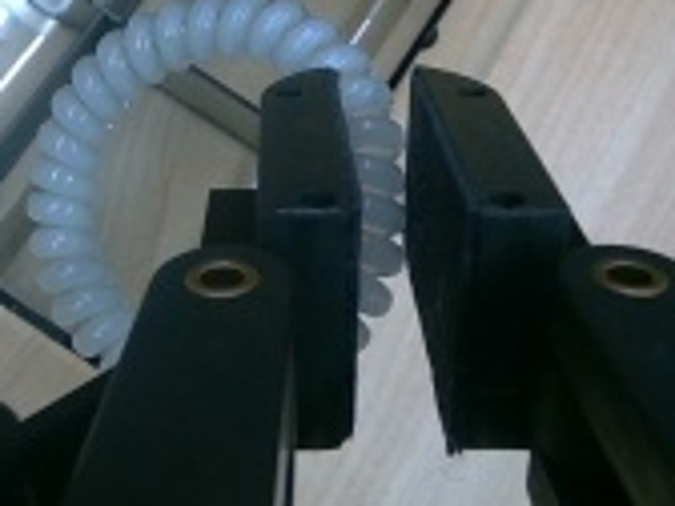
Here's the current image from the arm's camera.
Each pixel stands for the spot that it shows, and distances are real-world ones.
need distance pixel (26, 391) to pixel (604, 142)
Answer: They're about 15.6 centimeters apart.
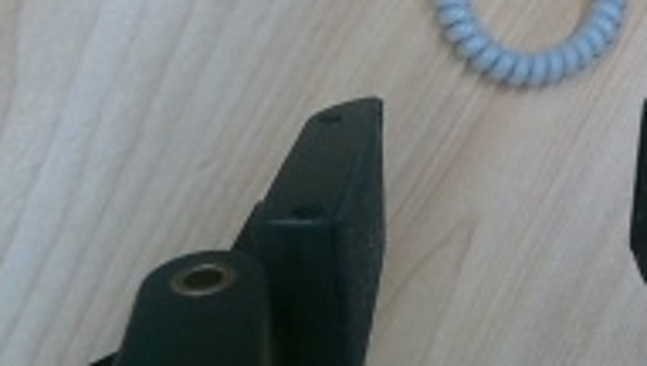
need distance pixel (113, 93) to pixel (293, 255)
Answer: They're about 12.7 centimeters apart.
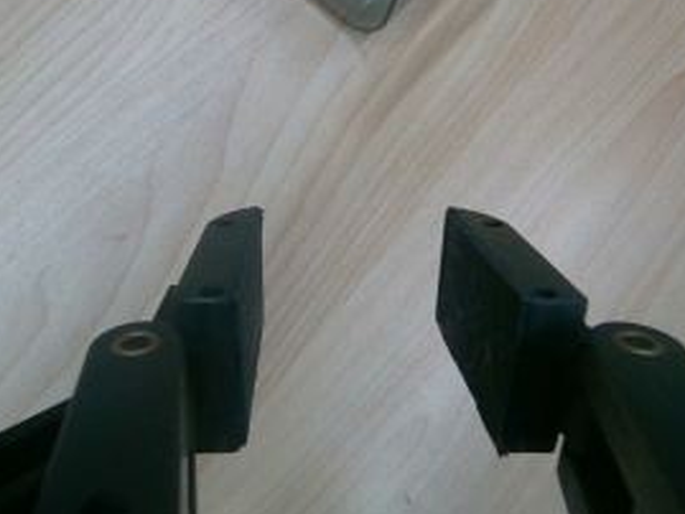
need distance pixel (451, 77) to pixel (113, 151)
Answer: They're about 13.3 centimeters apart.
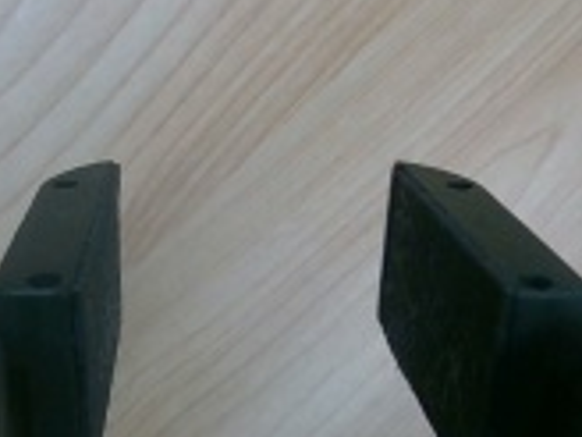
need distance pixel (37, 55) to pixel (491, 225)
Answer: They're about 12.2 centimeters apart.
